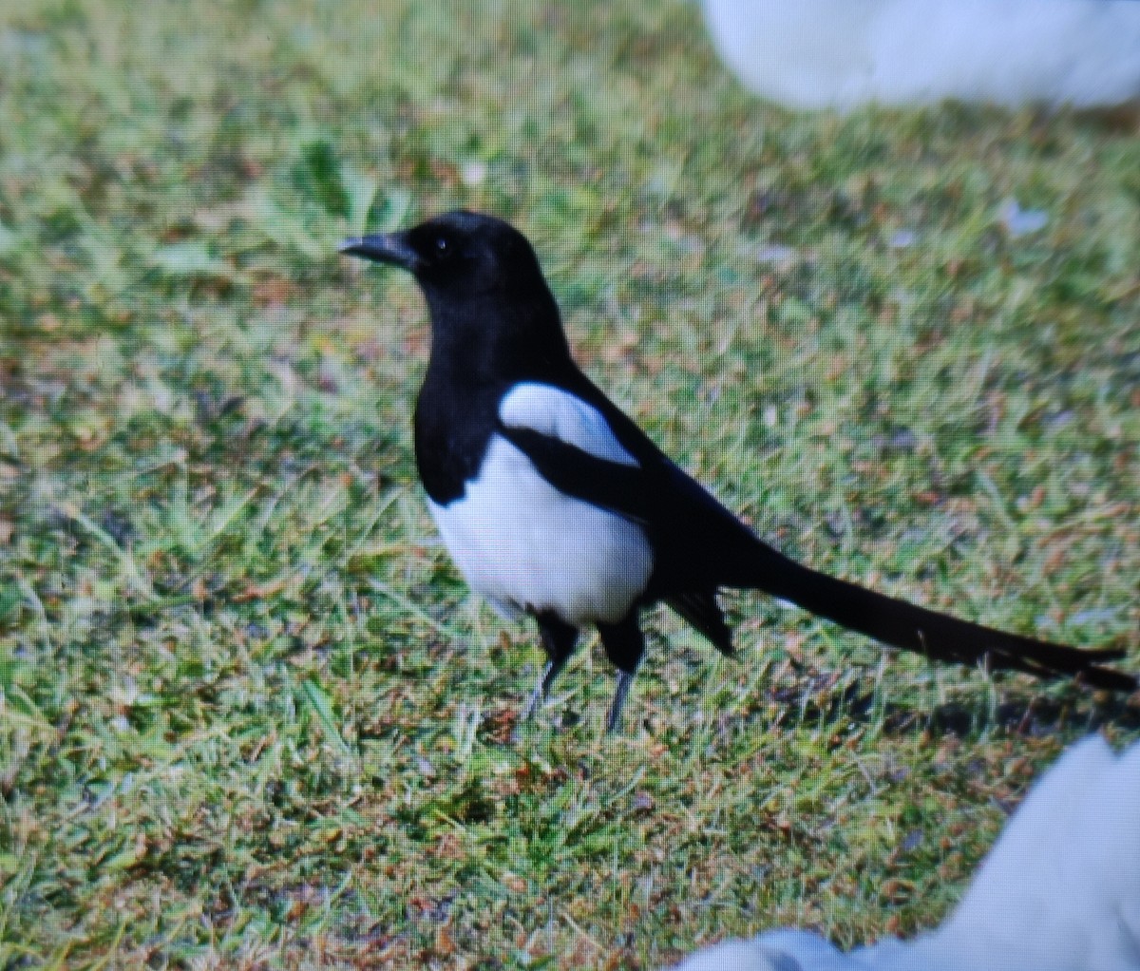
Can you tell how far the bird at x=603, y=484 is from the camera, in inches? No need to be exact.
about 37 inches
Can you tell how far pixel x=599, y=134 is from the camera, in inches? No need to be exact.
about 48 inches
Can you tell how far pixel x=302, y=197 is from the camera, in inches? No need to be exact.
about 45 inches
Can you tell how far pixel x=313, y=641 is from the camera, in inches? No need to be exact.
about 37 inches
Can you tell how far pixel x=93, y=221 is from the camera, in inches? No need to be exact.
about 45 inches
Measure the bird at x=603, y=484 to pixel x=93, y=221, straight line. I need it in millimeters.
about 390 millimeters
